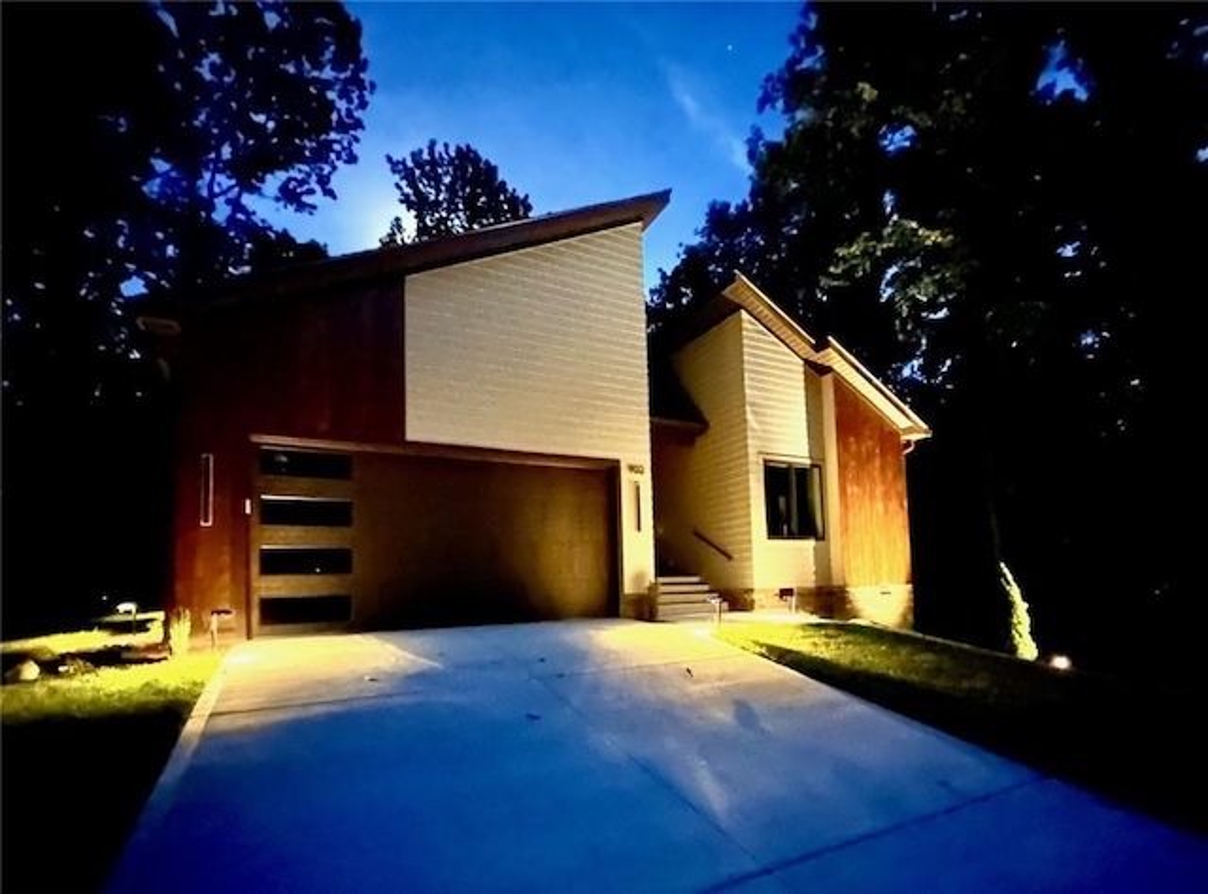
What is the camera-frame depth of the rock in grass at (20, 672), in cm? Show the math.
Edge pixels: (5, 672), (41, 672)
True size across the line of sight ≈ 31.6 cm
Size in the image = 41 - 5 = 36 px
Focal length ≈ 670 px
Depth = focal length · true size / size in the image = 670 · 31.6 / 36 = 588.1 cm
